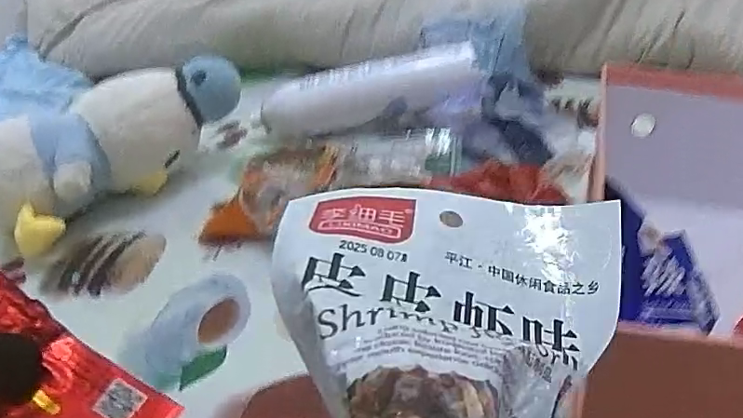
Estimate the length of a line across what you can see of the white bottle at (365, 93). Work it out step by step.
True span ≈ 22.2 cm
Edge pixels: (260, 117), (479, 69)
Apparent span = √((479 − 260)² + (117 − 69)²) = 224 px
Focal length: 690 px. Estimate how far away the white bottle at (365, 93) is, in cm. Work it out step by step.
Distance = focal length × true span / apparent span = 690 × 22.2 / 224 = 68.4 cm
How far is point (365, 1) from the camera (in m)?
0.81
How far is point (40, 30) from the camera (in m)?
1.03
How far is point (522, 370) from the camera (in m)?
0.17
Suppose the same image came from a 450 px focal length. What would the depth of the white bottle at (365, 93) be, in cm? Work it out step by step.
Distance = focal length × true span / apparent span = 450 × 22.2 / 224 = 44.6 cm
